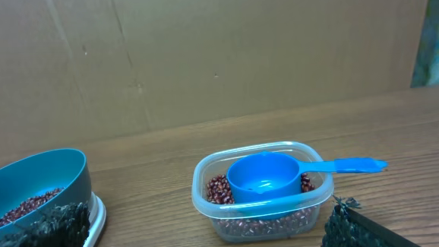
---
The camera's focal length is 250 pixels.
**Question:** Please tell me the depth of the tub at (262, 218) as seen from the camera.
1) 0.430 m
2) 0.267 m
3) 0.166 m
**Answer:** 2

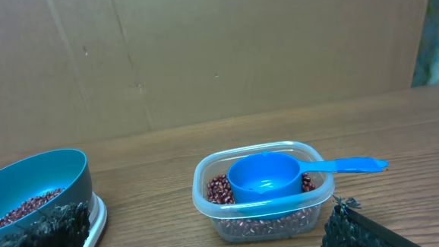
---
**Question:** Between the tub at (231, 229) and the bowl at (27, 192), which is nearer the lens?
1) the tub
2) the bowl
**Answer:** 1

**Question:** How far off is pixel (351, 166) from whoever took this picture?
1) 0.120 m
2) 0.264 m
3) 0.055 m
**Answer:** 2

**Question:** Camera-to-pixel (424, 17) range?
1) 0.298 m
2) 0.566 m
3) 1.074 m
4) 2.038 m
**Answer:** 2

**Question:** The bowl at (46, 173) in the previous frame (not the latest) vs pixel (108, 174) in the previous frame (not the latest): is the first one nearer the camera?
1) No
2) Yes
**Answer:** 2

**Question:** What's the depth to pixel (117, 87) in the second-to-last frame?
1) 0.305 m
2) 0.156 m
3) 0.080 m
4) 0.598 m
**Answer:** 4

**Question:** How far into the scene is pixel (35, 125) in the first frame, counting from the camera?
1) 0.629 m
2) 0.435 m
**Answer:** 1

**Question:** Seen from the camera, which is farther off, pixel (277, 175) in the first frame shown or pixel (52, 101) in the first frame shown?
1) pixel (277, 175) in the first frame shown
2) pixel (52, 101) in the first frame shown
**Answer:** 2

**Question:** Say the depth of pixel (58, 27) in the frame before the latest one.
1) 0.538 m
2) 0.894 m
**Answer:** 1

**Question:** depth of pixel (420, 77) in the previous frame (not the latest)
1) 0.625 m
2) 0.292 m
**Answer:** 1

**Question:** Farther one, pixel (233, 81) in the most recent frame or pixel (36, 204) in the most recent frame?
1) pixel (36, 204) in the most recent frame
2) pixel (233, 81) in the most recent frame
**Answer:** 2

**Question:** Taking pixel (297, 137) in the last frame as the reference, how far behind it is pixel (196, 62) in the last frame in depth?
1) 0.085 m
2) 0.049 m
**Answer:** 1

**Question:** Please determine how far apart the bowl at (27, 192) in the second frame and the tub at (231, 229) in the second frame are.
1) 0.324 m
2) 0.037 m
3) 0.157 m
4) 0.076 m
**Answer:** 1

